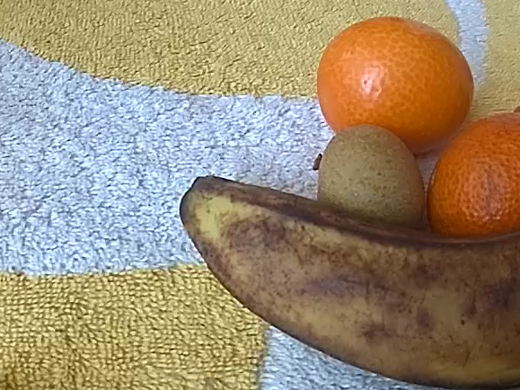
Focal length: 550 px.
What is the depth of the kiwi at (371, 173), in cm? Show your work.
Actual size ≈ 2.4 cm
Edges: (318, 164), (423, 182)
Apparent size = √((423 − 318)² + (182 − 164)²) = 107 px
Depth = focal length × actual size ÷ apparent size = 550 × 2.4 ÷ 107 = 12.3 cm
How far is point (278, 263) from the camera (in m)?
0.105
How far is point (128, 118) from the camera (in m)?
0.158
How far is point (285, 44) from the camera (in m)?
0.177
